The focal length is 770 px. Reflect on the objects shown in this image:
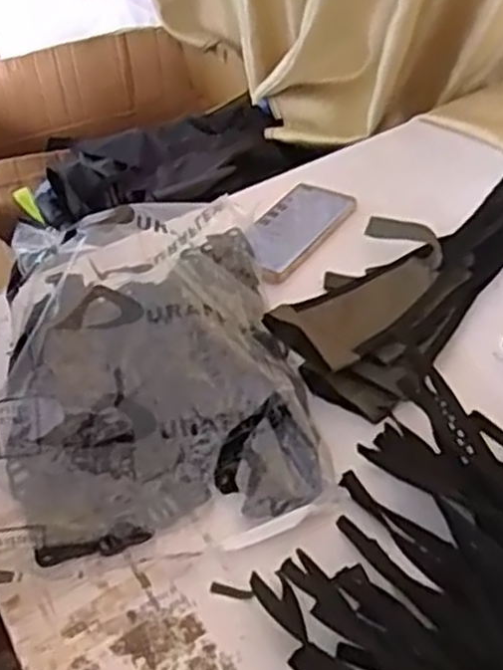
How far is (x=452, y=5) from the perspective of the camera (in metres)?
1.08

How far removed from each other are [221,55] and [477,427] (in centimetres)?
125.2

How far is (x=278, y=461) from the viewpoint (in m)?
0.56

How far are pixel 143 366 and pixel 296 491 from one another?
0.492ft

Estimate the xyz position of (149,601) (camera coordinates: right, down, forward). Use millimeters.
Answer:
(-69, 176, 531)

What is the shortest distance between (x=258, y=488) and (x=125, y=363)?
13.9cm

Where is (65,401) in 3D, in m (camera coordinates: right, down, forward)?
(-0.144, 0.051, 0.589)

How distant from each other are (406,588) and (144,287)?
342 millimetres

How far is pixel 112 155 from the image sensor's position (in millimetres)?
1124

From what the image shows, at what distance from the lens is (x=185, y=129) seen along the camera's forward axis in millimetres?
1188

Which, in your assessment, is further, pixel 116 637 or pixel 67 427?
pixel 67 427

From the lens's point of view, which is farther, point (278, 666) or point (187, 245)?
point (187, 245)

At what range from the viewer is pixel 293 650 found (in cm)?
50.5

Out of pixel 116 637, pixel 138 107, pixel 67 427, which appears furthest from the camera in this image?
pixel 138 107

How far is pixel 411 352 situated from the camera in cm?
65.1

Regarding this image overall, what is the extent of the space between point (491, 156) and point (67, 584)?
661mm

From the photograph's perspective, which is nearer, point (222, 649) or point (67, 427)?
point (222, 649)

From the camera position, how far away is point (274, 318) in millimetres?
637

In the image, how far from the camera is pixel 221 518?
1.879 feet

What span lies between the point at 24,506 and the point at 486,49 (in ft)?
2.82

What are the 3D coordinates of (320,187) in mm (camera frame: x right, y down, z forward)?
(79, -171, 880)

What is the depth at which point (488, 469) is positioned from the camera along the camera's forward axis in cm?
55.5

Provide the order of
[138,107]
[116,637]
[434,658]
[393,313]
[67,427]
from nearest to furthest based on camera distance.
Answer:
[434,658] < [116,637] < [67,427] < [393,313] < [138,107]
